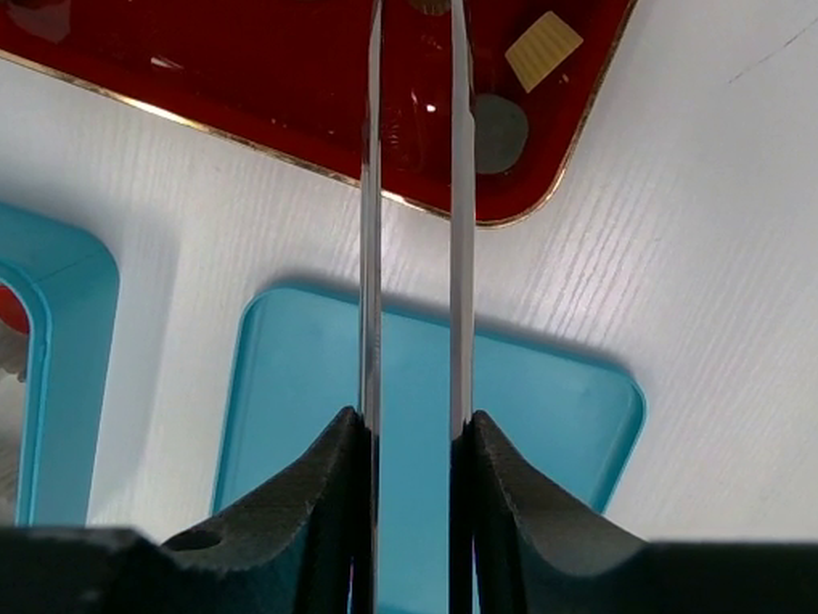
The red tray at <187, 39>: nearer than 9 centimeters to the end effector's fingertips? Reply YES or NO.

NO.

